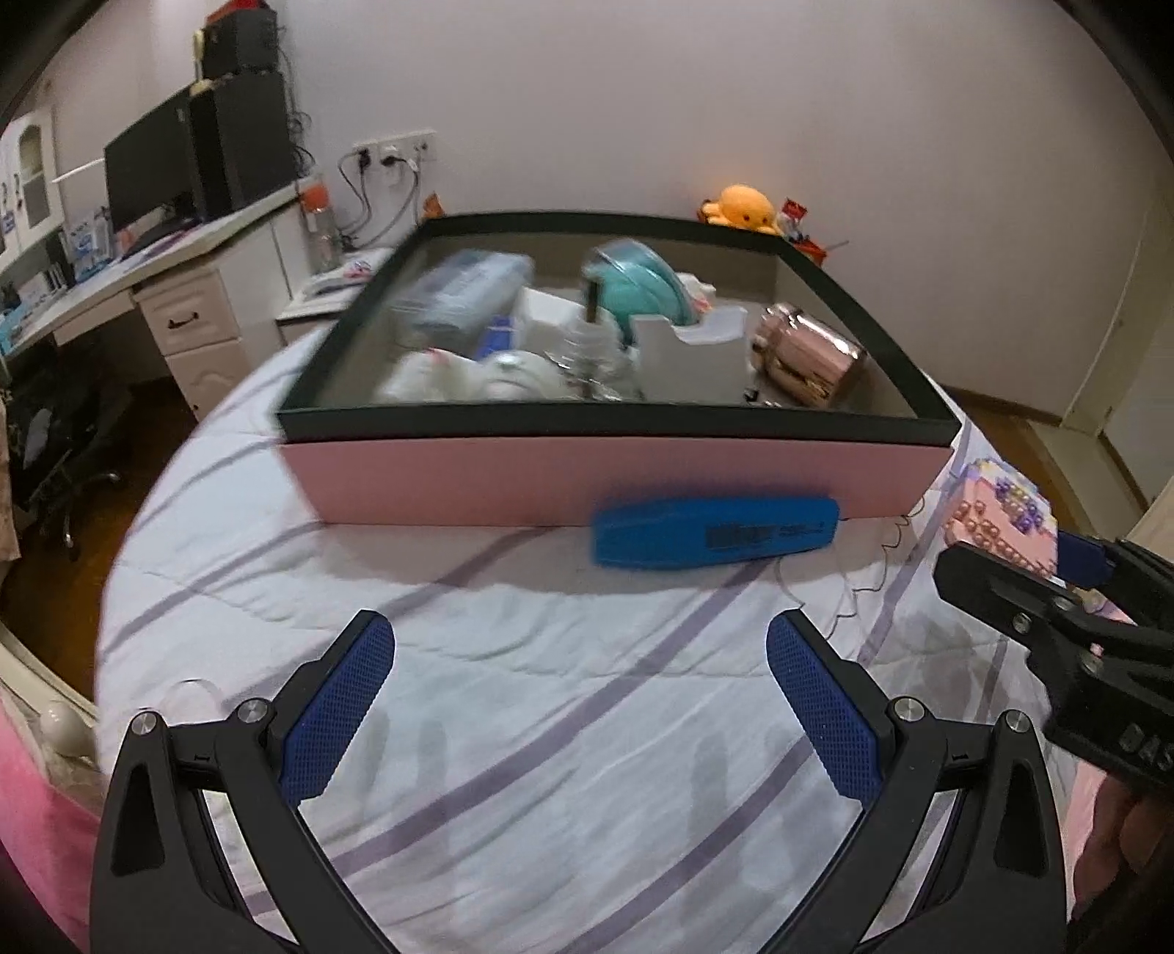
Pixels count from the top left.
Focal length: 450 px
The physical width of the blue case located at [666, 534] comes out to 2.5 centimetres.
